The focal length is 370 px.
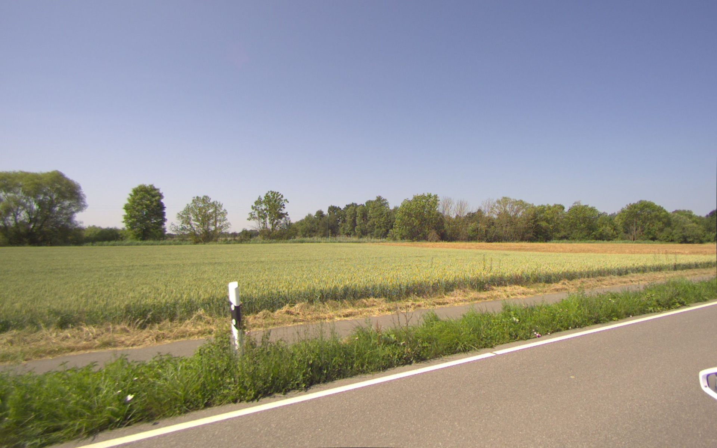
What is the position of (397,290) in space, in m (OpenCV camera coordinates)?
(1.10, 1.87, 11.20)

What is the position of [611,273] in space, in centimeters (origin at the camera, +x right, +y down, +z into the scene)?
(1133, 202, 1660)

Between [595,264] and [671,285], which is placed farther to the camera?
[595,264]

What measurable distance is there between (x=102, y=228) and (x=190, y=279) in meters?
84.8

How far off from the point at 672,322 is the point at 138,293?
10.8 meters

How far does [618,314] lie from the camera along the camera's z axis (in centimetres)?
716

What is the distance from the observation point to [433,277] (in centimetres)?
1191

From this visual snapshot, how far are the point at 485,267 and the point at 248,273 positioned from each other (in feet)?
29.7

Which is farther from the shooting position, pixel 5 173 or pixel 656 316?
pixel 5 173

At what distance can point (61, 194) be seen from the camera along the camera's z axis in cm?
7490

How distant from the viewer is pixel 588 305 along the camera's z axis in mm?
6890

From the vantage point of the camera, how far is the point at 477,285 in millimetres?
12659

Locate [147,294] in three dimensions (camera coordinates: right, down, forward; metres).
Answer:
(-4.89, 1.48, 8.40)

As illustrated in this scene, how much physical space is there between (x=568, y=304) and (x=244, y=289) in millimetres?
7132

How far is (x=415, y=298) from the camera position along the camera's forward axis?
10078 mm

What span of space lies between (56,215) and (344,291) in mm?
92470

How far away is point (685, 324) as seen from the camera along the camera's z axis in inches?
247

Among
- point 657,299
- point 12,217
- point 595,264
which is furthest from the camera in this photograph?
point 12,217

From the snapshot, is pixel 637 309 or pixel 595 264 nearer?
pixel 637 309

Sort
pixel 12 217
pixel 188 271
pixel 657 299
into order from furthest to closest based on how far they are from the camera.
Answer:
pixel 12 217
pixel 188 271
pixel 657 299

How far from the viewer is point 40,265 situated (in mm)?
18612

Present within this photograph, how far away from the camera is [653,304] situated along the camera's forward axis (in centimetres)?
792

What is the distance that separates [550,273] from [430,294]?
685cm
